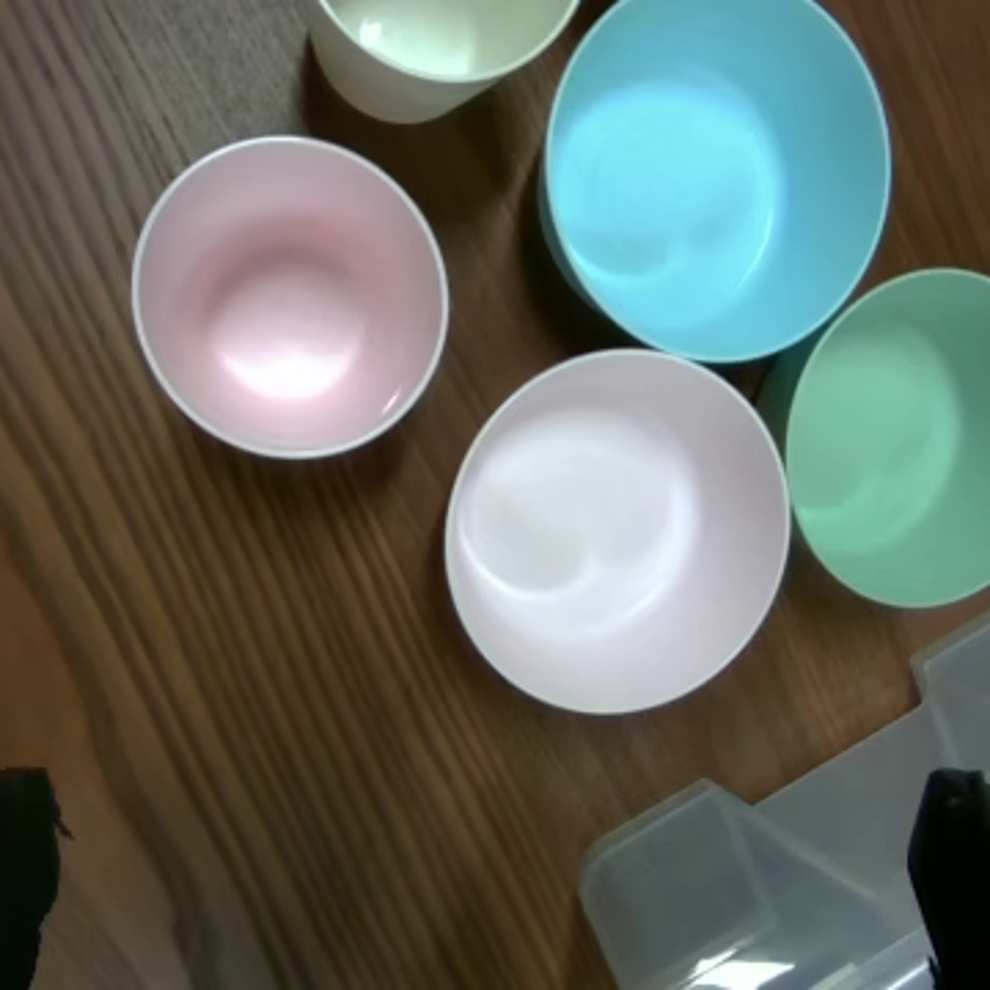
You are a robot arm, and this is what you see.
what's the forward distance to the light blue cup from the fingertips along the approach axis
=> The light blue cup is 27.4 cm ahead.
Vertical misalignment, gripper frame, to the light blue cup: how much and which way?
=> Roughly 3.9 cm up.
